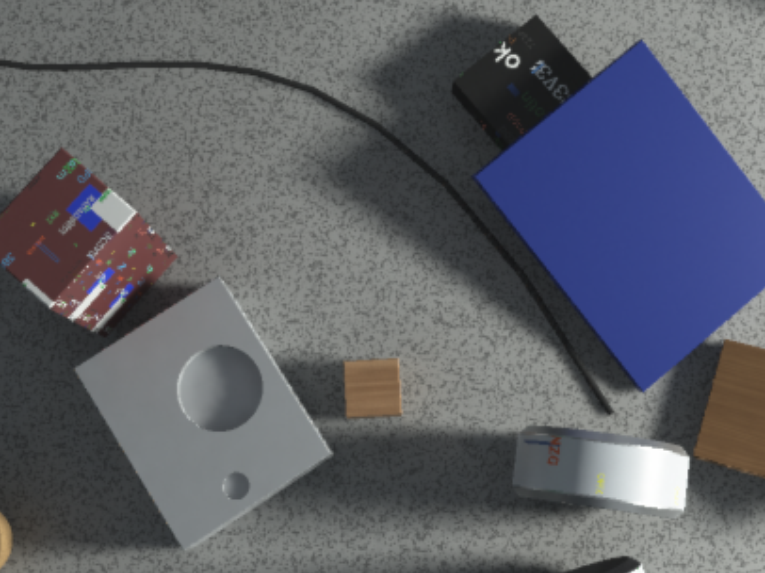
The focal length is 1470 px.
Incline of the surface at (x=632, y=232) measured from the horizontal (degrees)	14
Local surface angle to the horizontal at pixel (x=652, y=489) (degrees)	29
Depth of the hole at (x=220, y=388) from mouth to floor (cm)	1
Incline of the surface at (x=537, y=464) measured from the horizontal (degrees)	54
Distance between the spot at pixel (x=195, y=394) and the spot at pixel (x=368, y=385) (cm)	9
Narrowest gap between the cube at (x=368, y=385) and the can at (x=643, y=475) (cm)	6
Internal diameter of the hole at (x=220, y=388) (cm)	4
